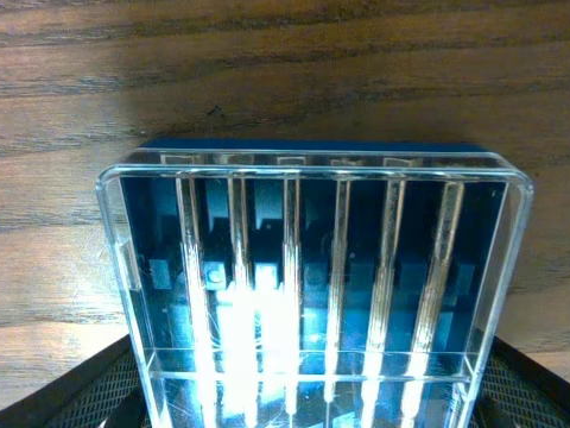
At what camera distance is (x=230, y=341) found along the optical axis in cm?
7.4

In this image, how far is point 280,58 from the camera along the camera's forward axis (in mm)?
68

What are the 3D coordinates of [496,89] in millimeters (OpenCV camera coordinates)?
(39, -23, 68)

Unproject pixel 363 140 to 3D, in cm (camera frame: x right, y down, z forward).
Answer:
(1.5, -1.4, 7.3)

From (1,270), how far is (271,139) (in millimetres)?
70

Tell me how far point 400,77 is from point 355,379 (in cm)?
5.8

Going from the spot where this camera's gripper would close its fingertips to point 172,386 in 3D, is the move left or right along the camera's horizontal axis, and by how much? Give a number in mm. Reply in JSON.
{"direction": "left", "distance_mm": 27}

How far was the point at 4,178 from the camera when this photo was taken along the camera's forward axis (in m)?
0.081

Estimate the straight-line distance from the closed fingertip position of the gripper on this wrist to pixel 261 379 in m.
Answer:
0.021

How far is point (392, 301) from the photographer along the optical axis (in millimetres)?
68

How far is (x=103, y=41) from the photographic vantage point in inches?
2.70

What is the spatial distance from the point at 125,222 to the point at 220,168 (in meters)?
0.019

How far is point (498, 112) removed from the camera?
70 mm

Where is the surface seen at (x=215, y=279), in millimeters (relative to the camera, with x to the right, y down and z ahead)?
(-12, 12, 69)

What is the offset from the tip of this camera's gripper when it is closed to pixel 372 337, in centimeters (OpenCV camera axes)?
(1.1, -1.1, -2.4)

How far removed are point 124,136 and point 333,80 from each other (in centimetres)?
4.1

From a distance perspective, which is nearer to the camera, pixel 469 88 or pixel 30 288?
pixel 469 88

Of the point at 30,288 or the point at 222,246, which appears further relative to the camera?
the point at 30,288

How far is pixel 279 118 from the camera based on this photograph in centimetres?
7.3

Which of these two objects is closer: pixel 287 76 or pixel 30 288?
pixel 287 76

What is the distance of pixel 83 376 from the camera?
0.229 ft

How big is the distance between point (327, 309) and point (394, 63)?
1.80 inches

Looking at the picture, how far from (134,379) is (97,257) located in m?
0.028

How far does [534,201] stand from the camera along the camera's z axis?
0.077 m
